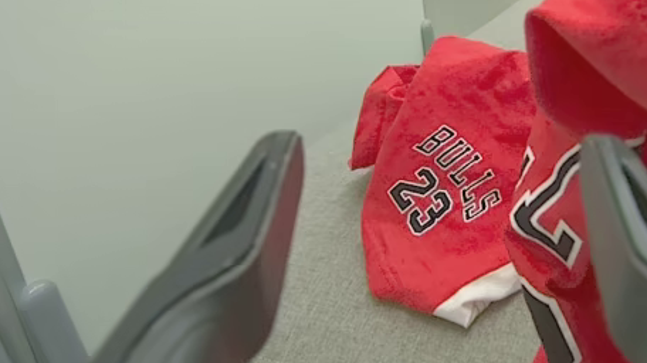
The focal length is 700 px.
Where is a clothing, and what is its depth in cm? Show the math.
Pixel: (449, 107)
Endpoints: (425, 313), (451, 37)
Span in the image = √((451 − 425)² + (313 − 37)²) = 277 px
Real span ≈ 16.8 cm
Depth = focal length × real span / span in the image = 700 × 16.8 / 277 = 42.5 cm
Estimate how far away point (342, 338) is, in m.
0.387
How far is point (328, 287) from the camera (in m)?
0.417
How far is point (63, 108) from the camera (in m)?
0.689
